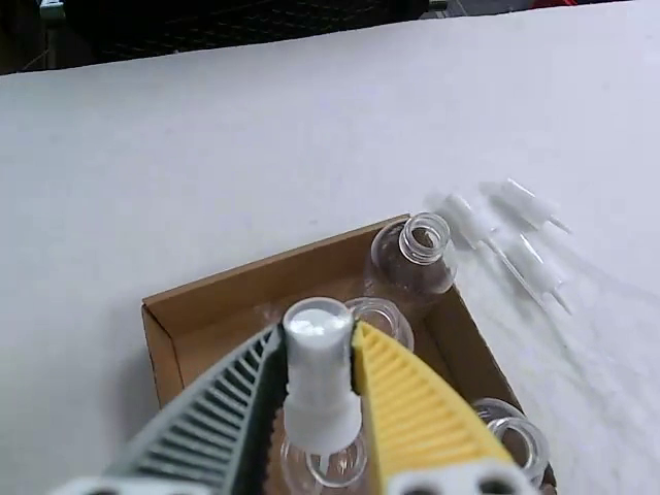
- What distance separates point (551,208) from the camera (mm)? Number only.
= 314
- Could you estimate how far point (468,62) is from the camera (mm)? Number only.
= 355
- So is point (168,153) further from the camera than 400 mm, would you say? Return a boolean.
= False
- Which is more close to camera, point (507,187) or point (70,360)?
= point (70,360)
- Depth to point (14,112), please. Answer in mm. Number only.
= 300
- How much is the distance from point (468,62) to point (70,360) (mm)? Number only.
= 333
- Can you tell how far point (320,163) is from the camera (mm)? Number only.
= 311
